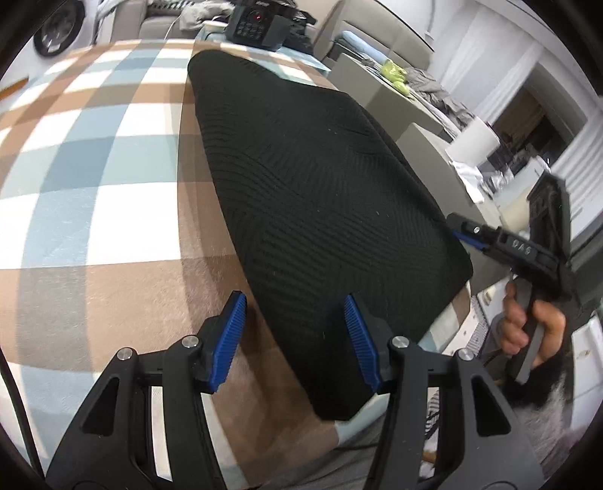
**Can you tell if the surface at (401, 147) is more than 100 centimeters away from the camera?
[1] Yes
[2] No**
2

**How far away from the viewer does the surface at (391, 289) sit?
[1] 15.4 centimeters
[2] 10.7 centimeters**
1

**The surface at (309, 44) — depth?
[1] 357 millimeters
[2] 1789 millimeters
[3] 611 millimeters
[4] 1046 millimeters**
4

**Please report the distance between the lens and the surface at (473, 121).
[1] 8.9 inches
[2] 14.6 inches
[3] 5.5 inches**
2

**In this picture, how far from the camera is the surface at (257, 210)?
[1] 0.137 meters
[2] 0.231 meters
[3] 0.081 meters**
1

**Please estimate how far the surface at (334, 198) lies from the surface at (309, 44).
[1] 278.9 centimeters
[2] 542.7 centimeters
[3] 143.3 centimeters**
3

